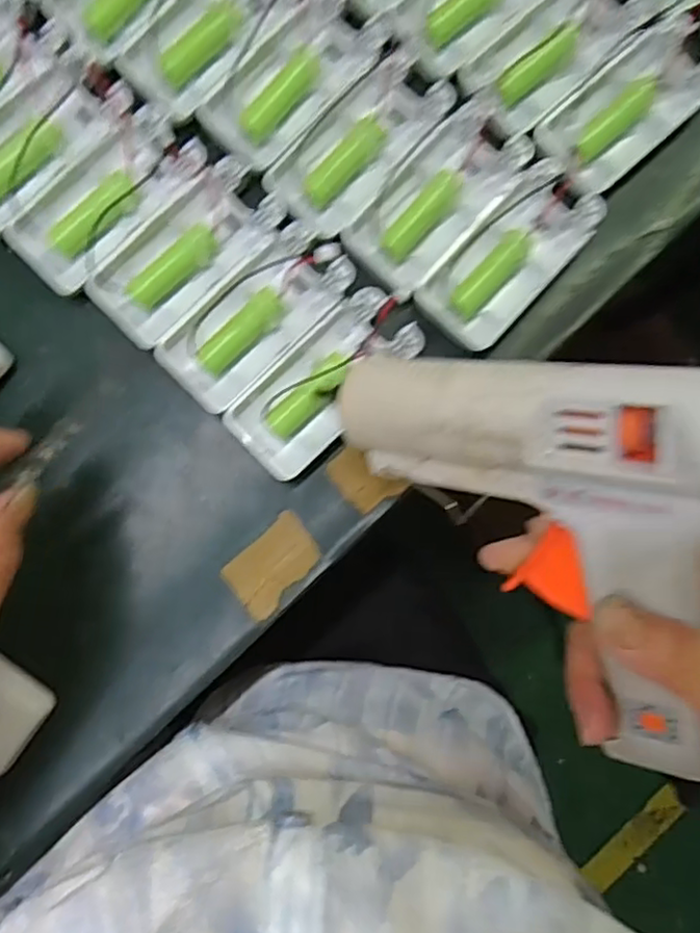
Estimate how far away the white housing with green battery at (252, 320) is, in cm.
33.3
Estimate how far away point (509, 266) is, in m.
0.326
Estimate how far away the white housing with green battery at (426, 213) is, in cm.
33.3
